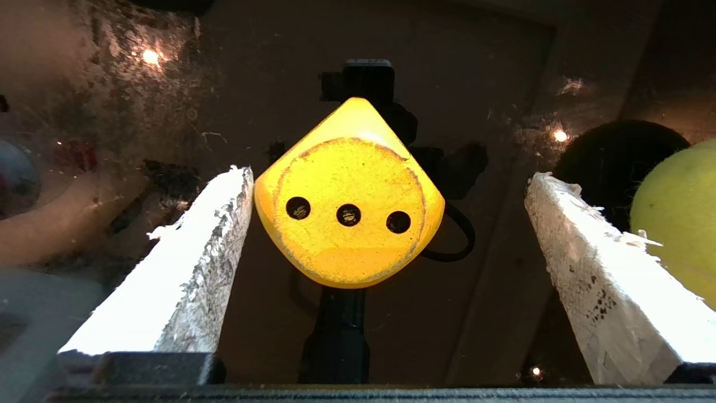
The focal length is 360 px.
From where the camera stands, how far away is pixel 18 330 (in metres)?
0.159

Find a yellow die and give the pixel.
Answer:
(349, 212)

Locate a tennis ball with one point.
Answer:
(679, 218)
